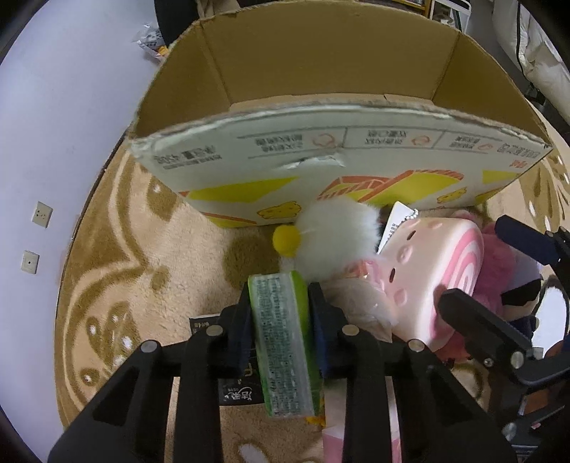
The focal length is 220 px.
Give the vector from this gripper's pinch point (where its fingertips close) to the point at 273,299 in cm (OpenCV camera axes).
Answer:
(-0.4, -0.4, -3.3)

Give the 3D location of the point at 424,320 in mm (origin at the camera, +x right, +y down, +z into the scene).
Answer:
(68, 42, 83)

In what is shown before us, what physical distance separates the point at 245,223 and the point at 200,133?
0.323 ft

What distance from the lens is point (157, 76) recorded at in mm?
77

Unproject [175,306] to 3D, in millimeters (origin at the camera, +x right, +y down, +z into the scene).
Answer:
(-83, 58, 151)

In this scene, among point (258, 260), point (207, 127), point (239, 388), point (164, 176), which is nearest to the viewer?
point (207, 127)

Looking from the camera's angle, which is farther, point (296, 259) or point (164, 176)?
point (296, 259)

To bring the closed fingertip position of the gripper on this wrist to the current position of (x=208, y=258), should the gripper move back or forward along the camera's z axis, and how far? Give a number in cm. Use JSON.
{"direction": "forward", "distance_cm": 3.2}

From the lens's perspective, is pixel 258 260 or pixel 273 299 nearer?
pixel 273 299

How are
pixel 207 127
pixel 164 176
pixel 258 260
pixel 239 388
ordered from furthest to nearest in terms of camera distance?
pixel 258 260, pixel 239 388, pixel 164 176, pixel 207 127

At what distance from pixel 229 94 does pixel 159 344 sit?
0.221 metres

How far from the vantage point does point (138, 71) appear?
0.672 m

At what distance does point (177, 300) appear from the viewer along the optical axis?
0.500 feet

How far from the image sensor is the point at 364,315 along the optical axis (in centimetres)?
9.8

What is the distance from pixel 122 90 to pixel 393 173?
1162mm

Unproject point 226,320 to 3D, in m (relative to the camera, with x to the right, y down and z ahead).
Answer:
(-0.025, 0.039, 0.090)

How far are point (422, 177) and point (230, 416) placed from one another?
8.26 inches

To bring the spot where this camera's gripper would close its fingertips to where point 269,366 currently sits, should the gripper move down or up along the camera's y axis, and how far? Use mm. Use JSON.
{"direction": "down", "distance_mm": 26}

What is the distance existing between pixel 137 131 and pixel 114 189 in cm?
21.0

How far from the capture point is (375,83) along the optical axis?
175mm

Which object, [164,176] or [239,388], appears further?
[239,388]

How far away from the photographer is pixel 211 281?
0.510 ft

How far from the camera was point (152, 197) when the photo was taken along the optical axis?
0.200 metres

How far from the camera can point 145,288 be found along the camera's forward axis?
6.30 inches

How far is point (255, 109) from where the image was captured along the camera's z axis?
0.189ft

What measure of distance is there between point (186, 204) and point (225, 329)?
0.135 meters

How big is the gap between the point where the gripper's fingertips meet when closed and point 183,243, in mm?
95
